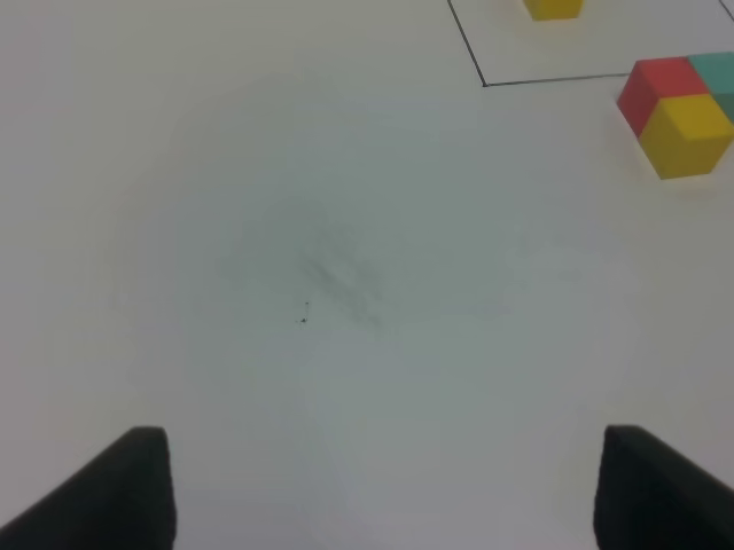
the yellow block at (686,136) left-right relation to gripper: right
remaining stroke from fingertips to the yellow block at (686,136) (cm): 35
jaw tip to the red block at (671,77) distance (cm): 44
